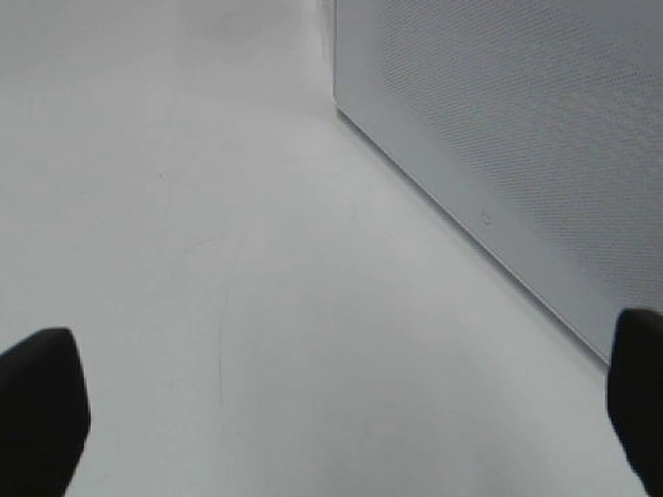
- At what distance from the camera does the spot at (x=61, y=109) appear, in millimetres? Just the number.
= 564
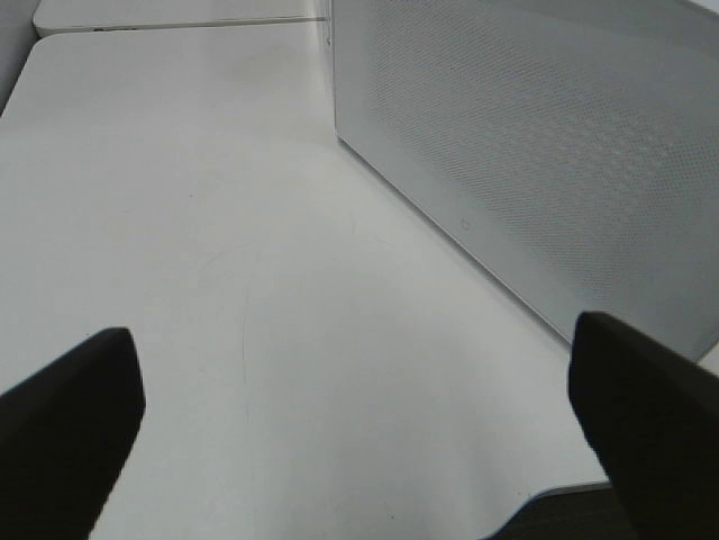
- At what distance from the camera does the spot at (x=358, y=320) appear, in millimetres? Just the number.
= 405
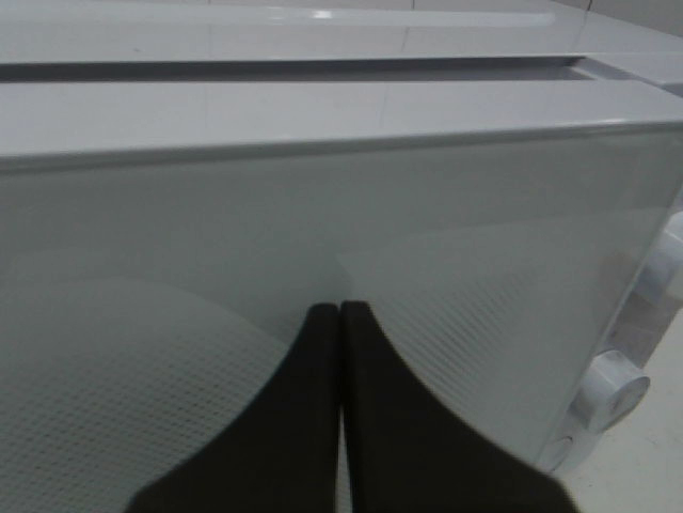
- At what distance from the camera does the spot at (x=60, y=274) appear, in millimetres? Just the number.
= 93
